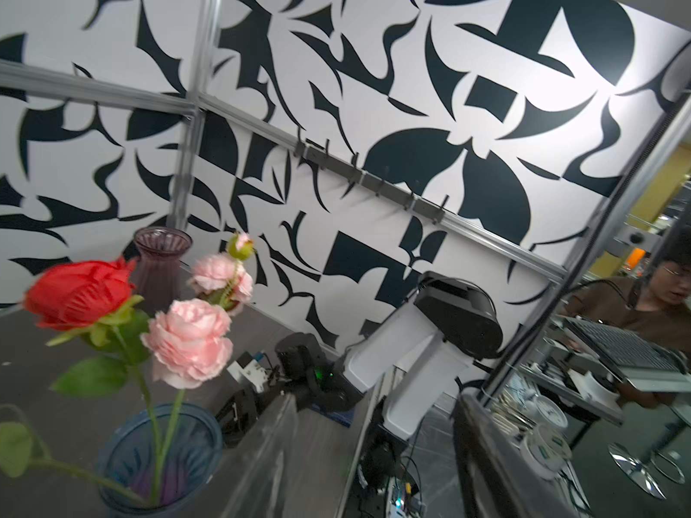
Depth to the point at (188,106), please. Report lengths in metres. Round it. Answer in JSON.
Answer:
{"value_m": 0.77}
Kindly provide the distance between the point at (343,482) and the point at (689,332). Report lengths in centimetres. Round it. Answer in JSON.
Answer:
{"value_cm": 142}
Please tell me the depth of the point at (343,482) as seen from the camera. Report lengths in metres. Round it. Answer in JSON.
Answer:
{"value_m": 0.55}
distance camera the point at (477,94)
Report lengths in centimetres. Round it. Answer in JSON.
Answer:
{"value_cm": 60}
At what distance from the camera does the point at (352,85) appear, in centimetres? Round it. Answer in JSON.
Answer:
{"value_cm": 68}
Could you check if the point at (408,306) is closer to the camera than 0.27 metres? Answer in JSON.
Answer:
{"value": false}
